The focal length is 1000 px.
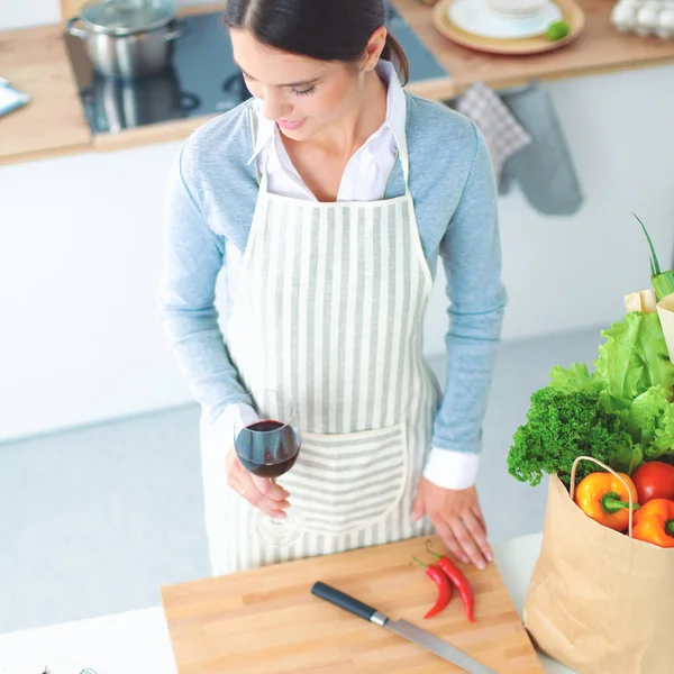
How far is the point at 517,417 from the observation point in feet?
9.62

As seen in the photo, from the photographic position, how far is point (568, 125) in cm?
274

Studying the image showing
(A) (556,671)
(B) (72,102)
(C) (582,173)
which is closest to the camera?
(A) (556,671)

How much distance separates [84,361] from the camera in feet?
9.27

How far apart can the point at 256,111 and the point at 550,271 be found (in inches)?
76.1

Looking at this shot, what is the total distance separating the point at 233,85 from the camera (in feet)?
8.12

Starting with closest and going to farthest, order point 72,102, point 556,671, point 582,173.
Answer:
1. point 556,671
2. point 72,102
3. point 582,173

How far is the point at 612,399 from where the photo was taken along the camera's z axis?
1110mm

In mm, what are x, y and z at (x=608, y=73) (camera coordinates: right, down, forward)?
(705, -685, 2613)

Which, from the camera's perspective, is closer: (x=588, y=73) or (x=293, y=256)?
(x=293, y=256)

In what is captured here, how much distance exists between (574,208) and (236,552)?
1.65m

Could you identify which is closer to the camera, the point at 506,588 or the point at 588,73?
the point at 506,588

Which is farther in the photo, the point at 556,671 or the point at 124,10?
the point at 124,10

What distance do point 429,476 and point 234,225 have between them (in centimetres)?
47

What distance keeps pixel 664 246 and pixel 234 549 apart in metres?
2.09

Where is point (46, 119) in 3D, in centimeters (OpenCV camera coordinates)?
(-68, -51, 235)

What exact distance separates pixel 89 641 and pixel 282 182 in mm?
627

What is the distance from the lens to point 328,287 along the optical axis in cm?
131

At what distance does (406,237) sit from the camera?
1300mm

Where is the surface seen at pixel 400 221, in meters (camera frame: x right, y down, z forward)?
(0.08, -0.15, 1.29)

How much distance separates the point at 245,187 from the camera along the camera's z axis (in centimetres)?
127

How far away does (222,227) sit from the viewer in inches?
50.6

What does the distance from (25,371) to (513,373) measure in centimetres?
144
